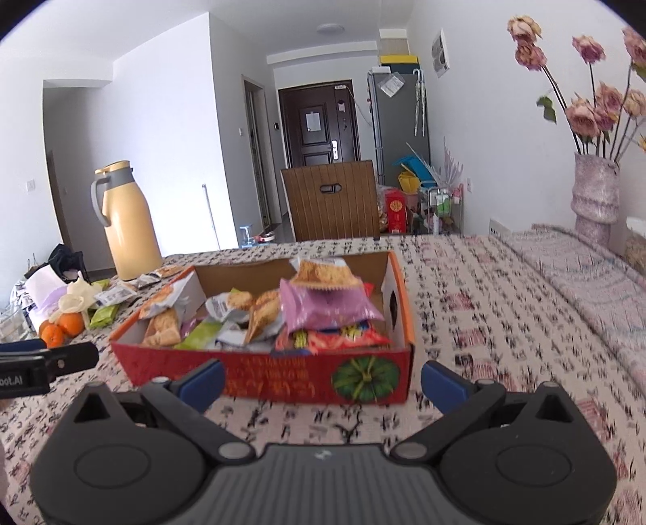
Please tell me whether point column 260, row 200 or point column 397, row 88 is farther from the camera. Point column 260, row 200 is further.
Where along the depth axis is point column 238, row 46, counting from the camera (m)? Its depth is about 2.60 m.
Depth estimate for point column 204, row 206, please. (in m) Around 2.78 m.
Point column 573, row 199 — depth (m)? Roughly 0.51 m from the viewpoint.
